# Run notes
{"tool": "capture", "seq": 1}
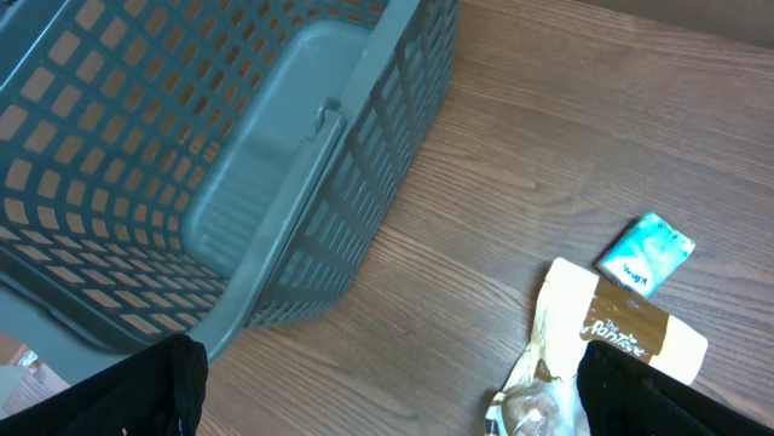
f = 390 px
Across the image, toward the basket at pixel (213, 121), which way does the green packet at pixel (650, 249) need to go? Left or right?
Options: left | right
left

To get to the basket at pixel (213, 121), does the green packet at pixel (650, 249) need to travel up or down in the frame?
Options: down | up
up

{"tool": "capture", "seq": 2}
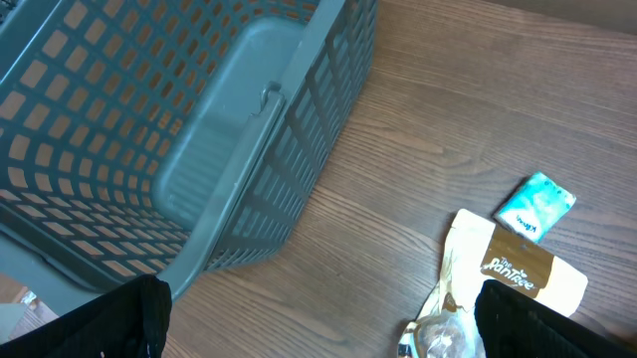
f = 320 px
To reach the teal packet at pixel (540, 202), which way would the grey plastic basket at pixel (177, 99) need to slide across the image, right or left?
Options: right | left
right

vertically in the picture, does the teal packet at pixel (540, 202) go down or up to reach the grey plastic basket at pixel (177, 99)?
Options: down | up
up

